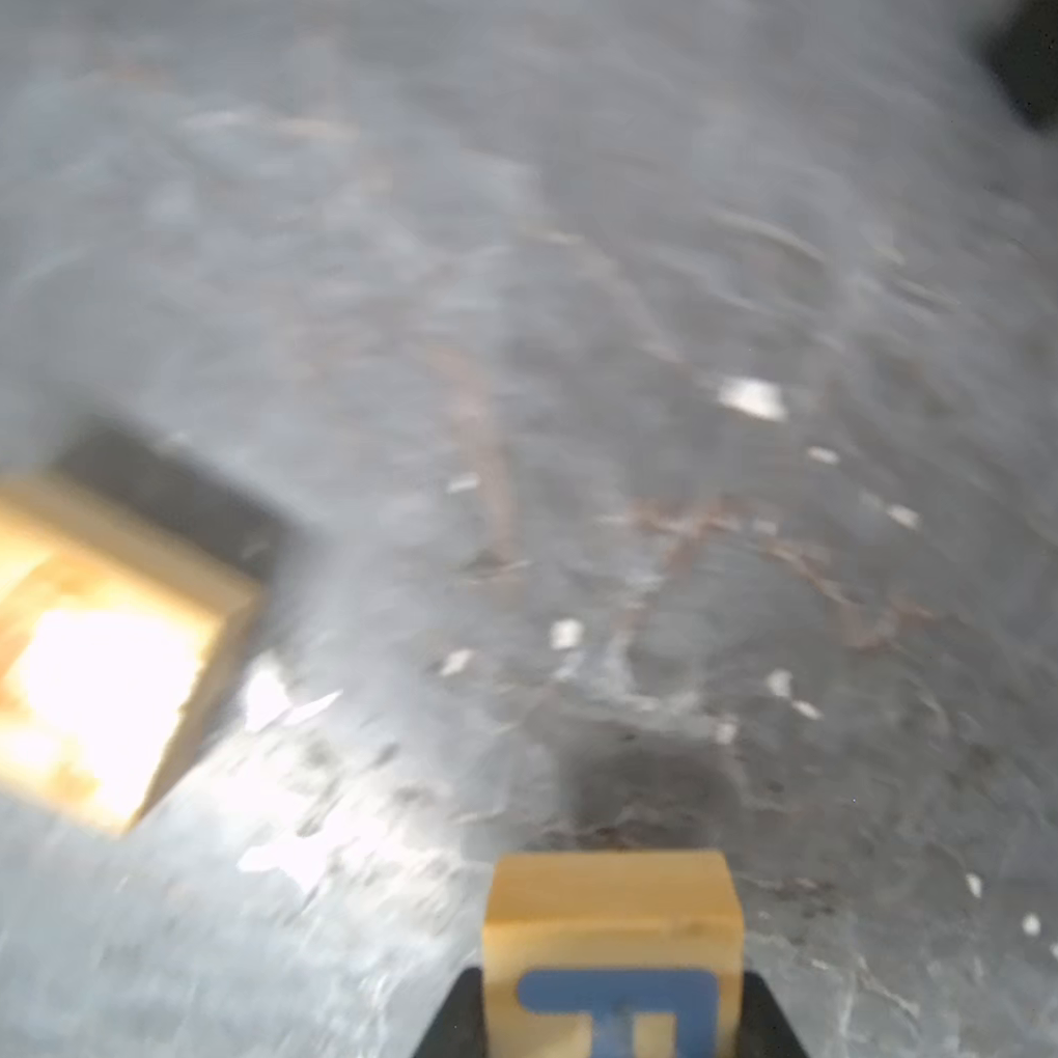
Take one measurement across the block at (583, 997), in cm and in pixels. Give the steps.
Real size ≈ 3.0 cm
Opposite edges: (484, 999), (739, 995)
Size in pixels = sqrt((739 - 484)^2 + (999 - 995)^2) = 255 px
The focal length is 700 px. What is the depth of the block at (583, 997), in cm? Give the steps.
Distance = focal length * real size / size in pixels = 700 * 3.0 / 255 = 8.2 cm
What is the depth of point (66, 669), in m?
0.08
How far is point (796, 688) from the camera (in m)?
0.10
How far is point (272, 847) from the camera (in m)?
0.10
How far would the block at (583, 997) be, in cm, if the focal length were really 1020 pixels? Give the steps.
Distance = focal length * real size / size in pixels = 1020 * 3.0 / 255 = 12.0 cm
